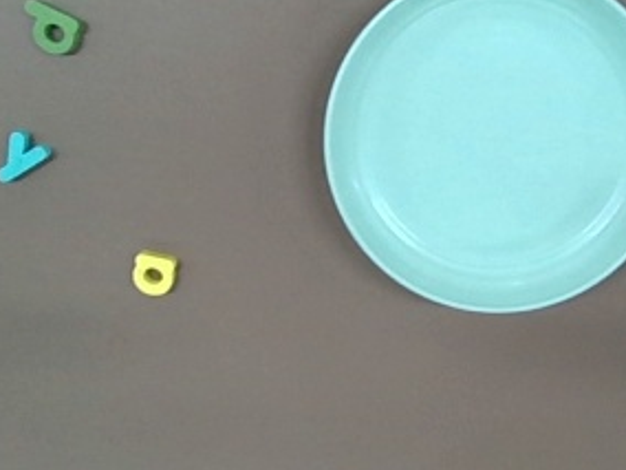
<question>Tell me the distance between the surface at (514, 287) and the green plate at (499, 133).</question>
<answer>The 3D distance between the surface at (514, 287) and the green plate at (499, 133) comes to 9.2 cm.</answer>
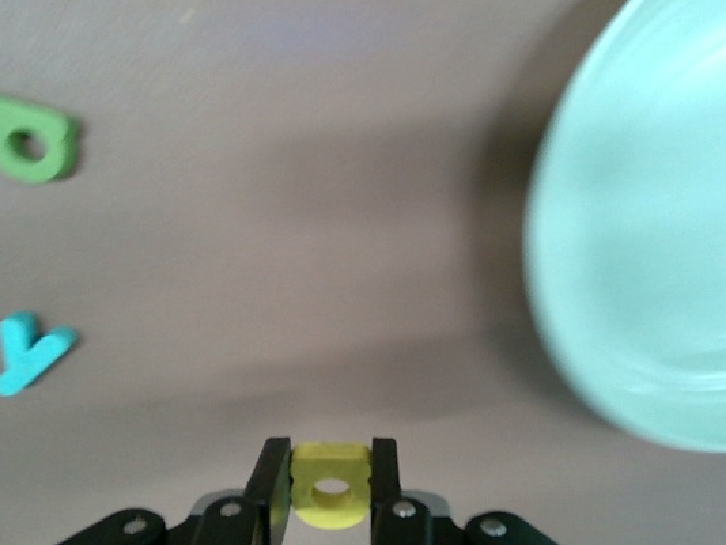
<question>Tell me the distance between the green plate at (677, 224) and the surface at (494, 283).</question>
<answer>The 3D distance between the green plate at (677, 224) and the surface at (494, 283) comes to 7.2 cm.</answer>
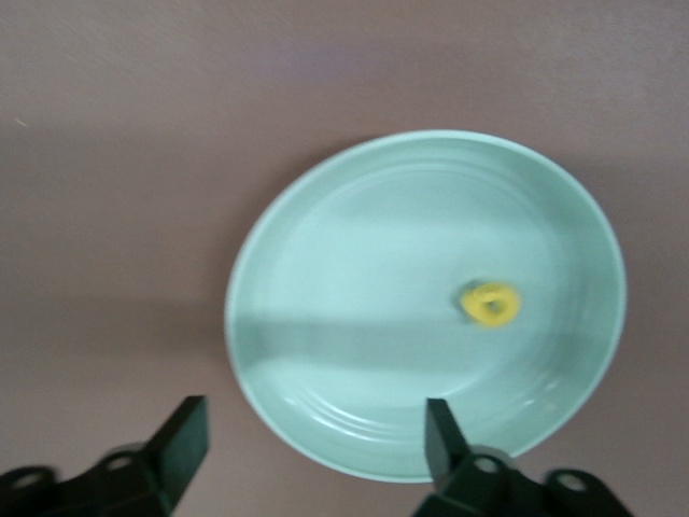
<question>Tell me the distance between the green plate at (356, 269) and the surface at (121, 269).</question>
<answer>The 3D distance between the green plate at (356, 269) and the surface at (121, 269) comes to 12.4 cm.</answer>
